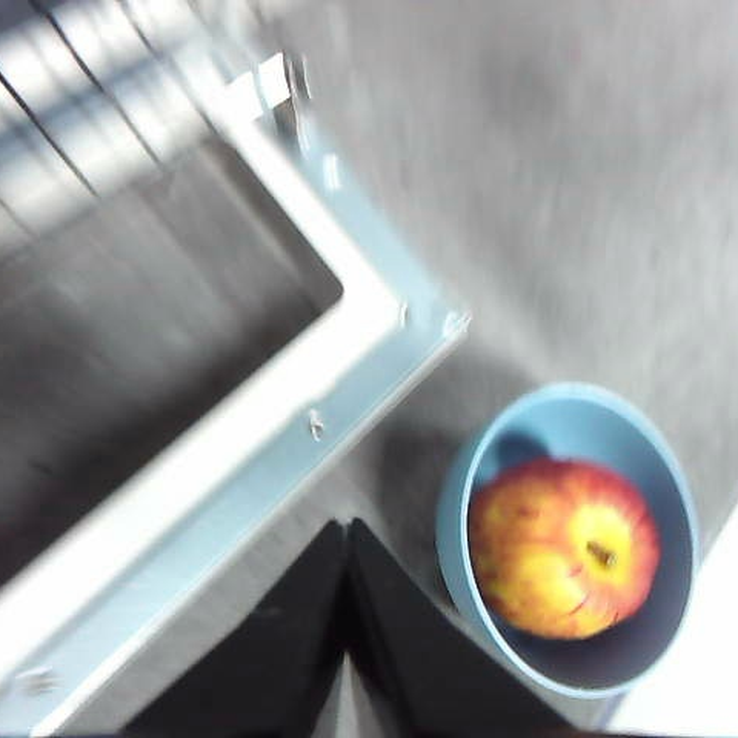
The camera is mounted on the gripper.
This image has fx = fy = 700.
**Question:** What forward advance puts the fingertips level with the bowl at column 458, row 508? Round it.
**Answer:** Approximately 13 centimeters

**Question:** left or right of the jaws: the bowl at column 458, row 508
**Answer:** Right

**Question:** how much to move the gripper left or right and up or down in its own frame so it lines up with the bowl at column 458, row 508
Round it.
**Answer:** Right: 4 centimeters, down: 7 centimeters

